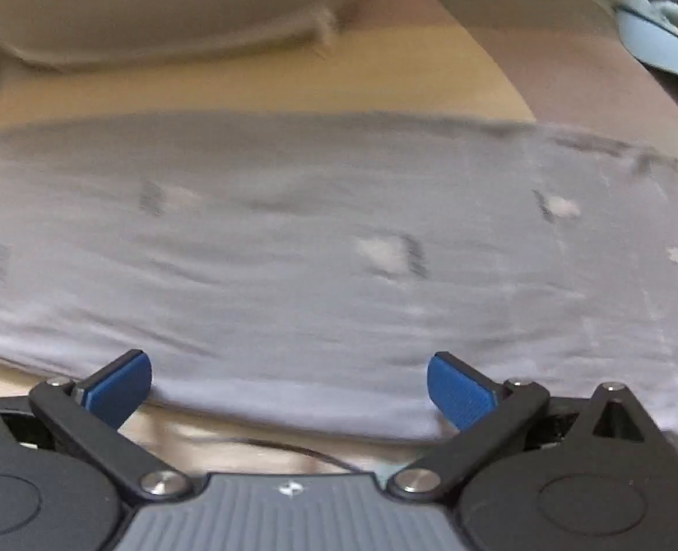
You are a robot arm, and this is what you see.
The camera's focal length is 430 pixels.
Question: From the camera, how far is the shorts located at (272, 256)? Give it in centimeters. Reply in plain English.
Answer: 18 centimeters.

Question: Distance from the point at (383, 181) to the shorts located at (272, 256)? Give it in centimeters. Reply in plain English.
Answer: roughly 7 centimeters

Question: What's the distance to the point at (383, 181) from the camera position? Give it in centimeters. Reply in plain English.
Answer: Depth: 20 centimeters.

Question: which one closer to camera, the point at (396, 298) or the point at (466, 479)? Reply in plain English.
Answer: The nearer one is the point at (466, 479).

Question: Please compute the straight-line distance between the point at (435, 132) and the point at (202, 97). Give it in centimeters. Reply in plain English.
Answer: About 13 centimeters apart.

